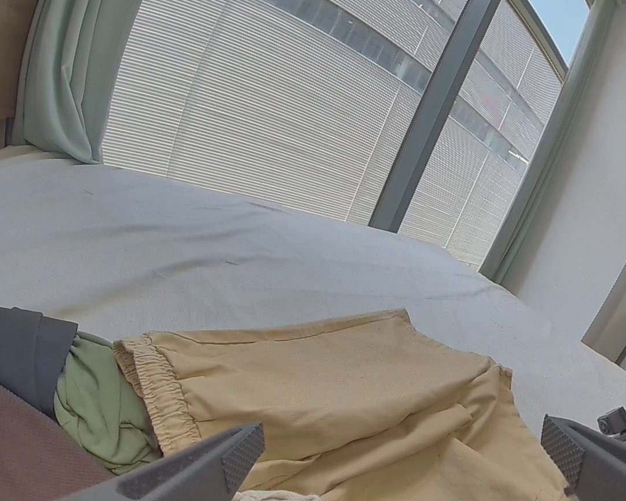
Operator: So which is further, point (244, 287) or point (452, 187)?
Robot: point (452, 187)
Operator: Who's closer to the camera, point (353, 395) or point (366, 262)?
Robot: point (353, 395)
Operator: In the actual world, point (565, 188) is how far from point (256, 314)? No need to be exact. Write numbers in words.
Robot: two hundred fifteen centimetres
